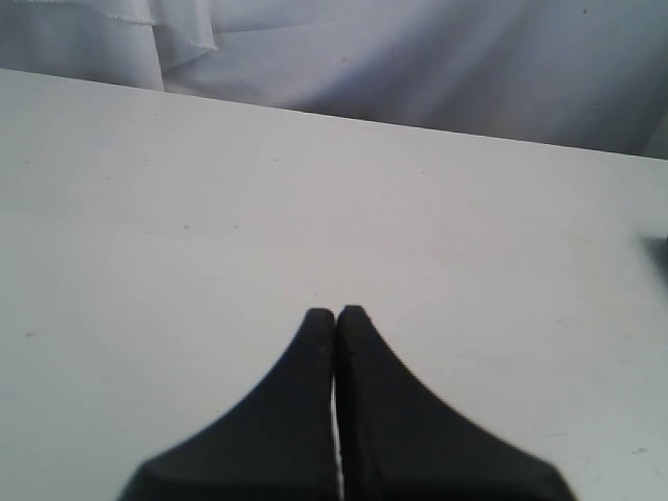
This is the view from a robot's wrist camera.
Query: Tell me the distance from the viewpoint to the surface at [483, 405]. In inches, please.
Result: about 12.7 inches
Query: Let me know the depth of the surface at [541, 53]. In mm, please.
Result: about 822 millimeters
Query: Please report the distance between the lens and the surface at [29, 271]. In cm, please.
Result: about 38.6 centimeters
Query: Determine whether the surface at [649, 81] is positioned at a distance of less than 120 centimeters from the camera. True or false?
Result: true
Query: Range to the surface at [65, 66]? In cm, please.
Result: about 81.3 centimeters
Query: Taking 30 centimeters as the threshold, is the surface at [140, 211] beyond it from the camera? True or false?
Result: true
